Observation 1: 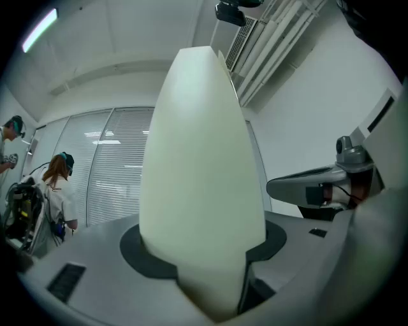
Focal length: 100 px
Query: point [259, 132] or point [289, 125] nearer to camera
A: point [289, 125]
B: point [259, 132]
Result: A
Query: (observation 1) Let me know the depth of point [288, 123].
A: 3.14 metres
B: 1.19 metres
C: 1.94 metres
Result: B
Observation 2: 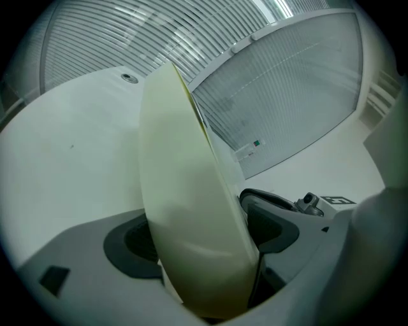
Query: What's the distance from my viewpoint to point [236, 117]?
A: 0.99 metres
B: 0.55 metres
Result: B
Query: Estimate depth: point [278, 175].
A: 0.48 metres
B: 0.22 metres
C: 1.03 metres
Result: C
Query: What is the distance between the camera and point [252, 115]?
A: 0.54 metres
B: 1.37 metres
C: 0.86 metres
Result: A
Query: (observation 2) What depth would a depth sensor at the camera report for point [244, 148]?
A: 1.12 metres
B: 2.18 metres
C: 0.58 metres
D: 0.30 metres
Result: C
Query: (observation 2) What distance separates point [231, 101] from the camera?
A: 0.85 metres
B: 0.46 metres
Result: B
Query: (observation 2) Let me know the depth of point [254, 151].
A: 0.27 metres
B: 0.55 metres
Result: B
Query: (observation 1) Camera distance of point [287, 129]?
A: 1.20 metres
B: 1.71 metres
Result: A
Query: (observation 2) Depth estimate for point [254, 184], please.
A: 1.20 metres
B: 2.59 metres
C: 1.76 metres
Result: A
